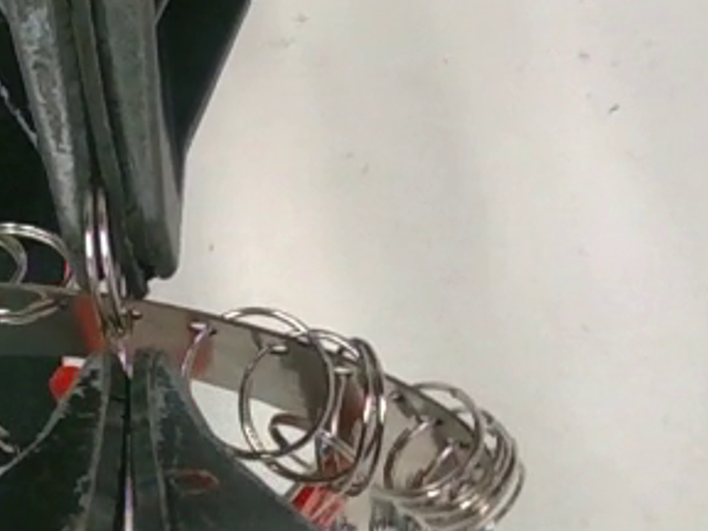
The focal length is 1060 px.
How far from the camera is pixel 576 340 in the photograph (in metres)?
0.487

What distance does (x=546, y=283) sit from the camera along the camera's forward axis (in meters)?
0.501

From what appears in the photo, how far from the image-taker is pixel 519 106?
55.3 centimetres

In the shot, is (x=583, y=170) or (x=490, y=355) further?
(x=583, y=170)

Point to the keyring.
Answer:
[251,352]

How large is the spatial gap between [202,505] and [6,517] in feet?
0.055

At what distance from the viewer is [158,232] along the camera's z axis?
147 mm

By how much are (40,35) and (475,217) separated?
1.267ft

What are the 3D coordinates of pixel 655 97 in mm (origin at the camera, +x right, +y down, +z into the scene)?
(144, -84, 562)

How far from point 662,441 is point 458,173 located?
5.95 inches

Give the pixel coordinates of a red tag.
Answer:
(65, 379)

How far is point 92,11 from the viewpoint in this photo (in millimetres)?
144

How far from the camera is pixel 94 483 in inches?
3.69

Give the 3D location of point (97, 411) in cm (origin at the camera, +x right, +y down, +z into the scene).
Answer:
(-2.8, 1.6, 11.4)

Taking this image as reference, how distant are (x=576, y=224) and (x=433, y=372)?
4.08 inches

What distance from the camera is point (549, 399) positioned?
1.547ft

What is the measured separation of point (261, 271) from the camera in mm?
491

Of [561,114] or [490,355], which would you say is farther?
[561,114]
